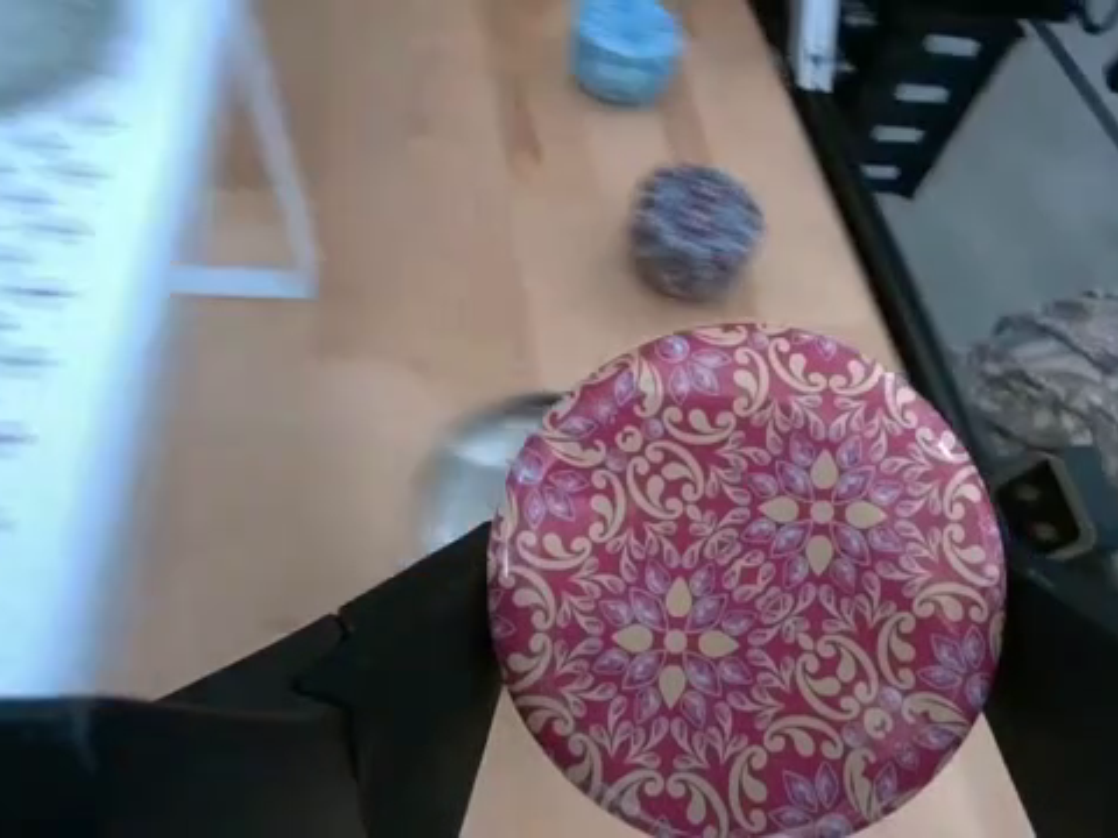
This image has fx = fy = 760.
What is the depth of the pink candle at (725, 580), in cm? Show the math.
Actual size ≈ 5.9 cm
Edge pixels: (487, 580), (1005, 580)
Size in the image = 1005 − 487 = 518 px
Depth = focal length × actual size ÷ size in the image = 760 × 5.9 ÷ 518 = 8.7 cm
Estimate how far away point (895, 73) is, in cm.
62.2
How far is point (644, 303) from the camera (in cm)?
37.9
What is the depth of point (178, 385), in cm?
30.2
